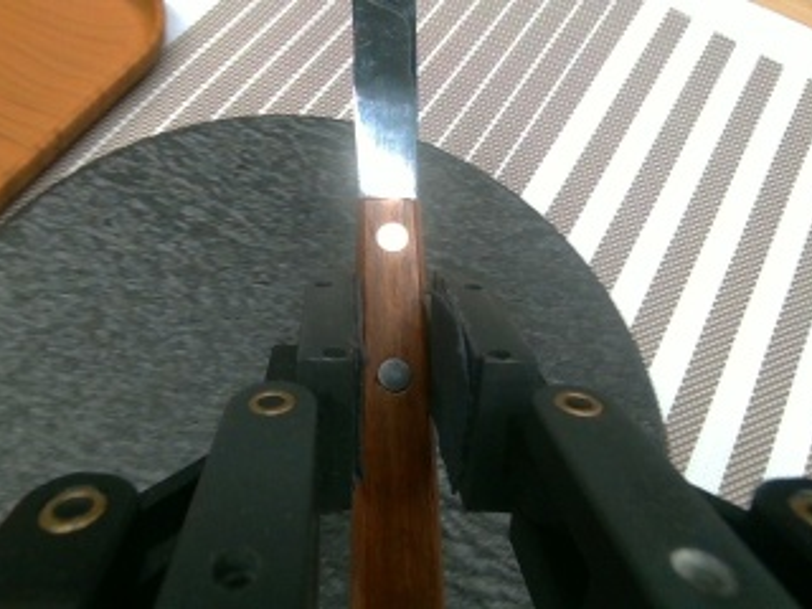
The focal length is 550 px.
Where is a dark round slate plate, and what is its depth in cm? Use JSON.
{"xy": [112, 315], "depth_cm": 16.5}
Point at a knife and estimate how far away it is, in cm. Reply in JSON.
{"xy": [397, 574], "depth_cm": 8.6}
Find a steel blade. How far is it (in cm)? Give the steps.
Position in the image: (384, 153)
Endpoints: (356, 98), (417, 98)
Span in the image = 417 - 356 = 61 px
True span ~ 1.3 cm
Depth = focal length * true span / span in the image = 550 * 1.3 / 61 = 11.7 cm
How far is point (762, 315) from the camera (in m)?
0.200
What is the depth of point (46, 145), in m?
0.189
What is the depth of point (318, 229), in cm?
18.2
